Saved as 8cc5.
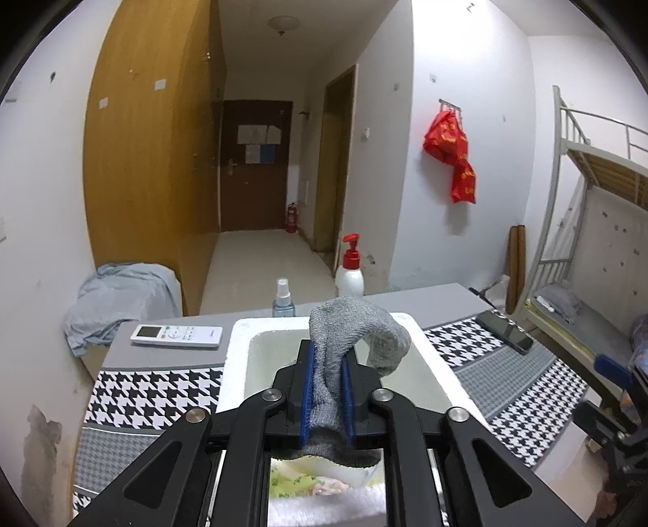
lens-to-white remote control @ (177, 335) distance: 0.39 m.
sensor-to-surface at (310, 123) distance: 2.83 m.
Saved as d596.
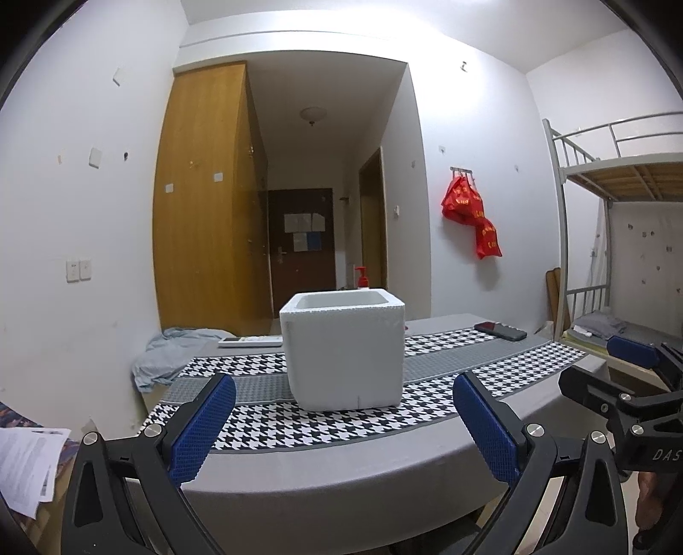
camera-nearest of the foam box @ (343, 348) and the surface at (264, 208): The foam box @ (343, 348).
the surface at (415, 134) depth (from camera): 1.61 m.
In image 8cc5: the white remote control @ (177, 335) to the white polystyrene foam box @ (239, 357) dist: 0.29 m.
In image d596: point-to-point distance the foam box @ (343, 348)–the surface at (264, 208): 3.45 m.
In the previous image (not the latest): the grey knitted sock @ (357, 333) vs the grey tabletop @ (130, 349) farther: The grey tabletop.
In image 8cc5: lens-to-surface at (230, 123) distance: 2.89 m.
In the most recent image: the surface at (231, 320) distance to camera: 1.58 m.
